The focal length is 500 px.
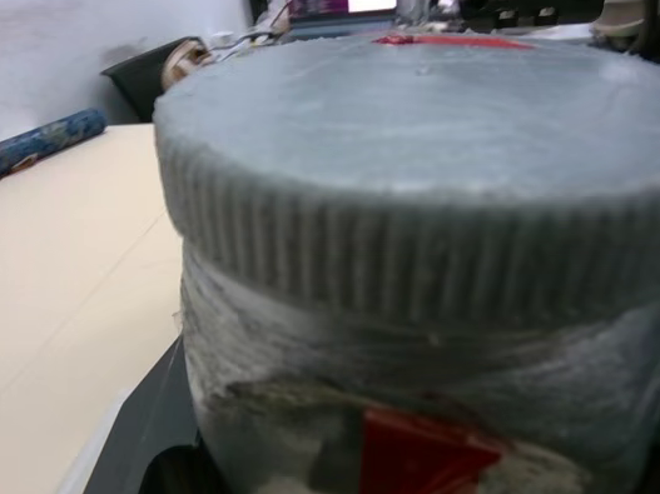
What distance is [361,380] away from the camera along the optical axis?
6.1cm

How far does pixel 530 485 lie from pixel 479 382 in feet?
0.06

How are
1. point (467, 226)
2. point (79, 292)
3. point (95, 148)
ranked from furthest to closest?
1. point (95, 148)
2. point (79, 292)
3. point (467, 226)

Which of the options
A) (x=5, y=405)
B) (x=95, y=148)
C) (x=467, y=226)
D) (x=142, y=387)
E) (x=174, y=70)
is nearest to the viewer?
(x=467, y=226)

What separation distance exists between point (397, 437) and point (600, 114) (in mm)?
47

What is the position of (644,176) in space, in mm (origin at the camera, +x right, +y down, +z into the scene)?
(32, -7, 50)

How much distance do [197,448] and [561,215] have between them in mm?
52

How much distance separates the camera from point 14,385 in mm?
316

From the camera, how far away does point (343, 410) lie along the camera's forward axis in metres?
0.06

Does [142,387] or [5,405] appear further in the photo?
[5,405]

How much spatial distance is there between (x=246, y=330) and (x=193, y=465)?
19mm

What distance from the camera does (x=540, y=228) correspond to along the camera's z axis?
5.1 centimetres

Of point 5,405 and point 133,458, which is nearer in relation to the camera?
point 133,458

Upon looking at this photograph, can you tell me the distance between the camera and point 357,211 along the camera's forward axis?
0.170ft

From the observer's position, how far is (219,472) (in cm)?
6.5

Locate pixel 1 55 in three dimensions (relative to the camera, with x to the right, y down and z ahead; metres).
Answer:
(-0.573, -0.336, 0.844)

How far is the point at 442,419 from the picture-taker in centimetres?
6.1

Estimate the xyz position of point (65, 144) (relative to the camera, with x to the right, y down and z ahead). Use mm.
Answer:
(-426, -166, 784)

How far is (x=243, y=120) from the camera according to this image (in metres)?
0.06

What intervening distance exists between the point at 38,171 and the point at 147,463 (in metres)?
0.77

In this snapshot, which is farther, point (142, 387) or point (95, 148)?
point (95, 148)

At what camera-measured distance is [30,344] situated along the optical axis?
1.151ft
